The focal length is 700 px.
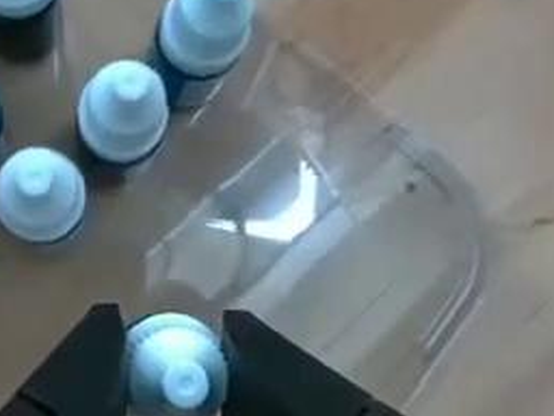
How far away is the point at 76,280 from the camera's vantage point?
0.527 feet

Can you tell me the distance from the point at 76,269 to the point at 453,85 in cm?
10.6

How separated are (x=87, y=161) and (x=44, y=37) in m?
0.03

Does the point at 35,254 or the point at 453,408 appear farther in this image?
the point at 453,408

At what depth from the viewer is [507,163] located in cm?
19.4

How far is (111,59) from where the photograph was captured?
0.17 m

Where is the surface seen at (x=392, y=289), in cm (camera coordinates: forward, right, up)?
(18.1, 2.7, -2.0)

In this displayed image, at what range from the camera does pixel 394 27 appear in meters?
0.19

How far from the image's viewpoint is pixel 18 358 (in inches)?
6.08

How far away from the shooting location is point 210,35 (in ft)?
0.43

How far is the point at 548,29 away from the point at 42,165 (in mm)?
141

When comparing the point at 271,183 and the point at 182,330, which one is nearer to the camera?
the point at 182,330

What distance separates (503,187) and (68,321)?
11.4cm

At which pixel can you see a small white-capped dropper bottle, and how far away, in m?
(172,367), 0.089 m

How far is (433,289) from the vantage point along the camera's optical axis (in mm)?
184

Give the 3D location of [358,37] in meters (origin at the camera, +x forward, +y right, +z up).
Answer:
(0.188, 0.019, 0.043)

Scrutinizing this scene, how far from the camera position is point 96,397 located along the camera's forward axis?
72 mm
